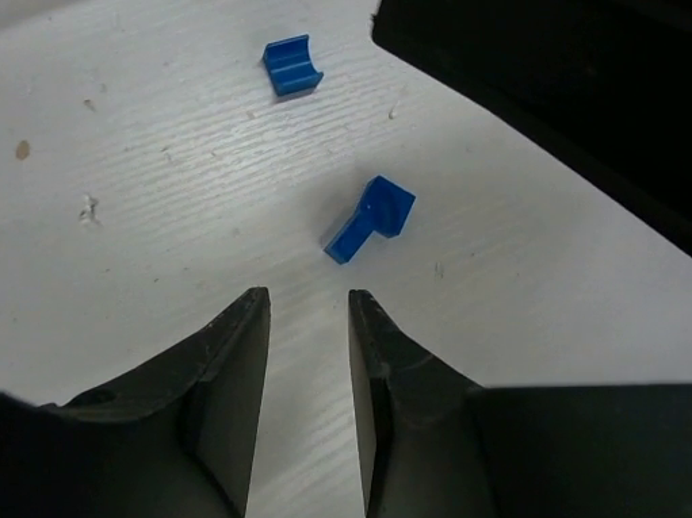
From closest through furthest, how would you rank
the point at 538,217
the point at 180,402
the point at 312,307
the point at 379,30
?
the point at 180,402 → the point at 379,30 → the point at 312,307 → the point at 538,217

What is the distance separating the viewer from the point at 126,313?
0.537ft

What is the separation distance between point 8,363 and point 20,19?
107mm

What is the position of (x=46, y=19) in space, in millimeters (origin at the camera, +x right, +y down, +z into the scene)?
(-96, -77, 165)

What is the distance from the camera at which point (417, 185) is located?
0.198 metres

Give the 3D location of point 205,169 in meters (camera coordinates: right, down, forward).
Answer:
(-0.047, -0.030, 0.175)

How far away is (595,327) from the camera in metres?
0.215

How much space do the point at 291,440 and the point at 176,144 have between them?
10.5 cm

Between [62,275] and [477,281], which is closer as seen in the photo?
[62,275]

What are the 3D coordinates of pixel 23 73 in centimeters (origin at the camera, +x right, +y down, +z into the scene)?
(-10.1, -5.8, 16.1)

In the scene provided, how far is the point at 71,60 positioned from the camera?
166 mm

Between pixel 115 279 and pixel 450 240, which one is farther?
pixel 450 240

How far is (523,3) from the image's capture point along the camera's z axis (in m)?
0.082

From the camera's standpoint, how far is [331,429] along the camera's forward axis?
179mm

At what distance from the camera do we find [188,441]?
0.228ft

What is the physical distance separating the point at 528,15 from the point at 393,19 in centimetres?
2.5

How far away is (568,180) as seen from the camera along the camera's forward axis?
218mm

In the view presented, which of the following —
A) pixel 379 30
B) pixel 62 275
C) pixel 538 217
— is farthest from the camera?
pixel 538 217

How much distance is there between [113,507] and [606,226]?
21.7 centimetres

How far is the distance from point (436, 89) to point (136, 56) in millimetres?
110

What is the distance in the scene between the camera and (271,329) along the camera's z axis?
177 mm

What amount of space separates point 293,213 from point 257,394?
6.9 cm

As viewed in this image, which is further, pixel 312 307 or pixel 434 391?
pixel 312 307
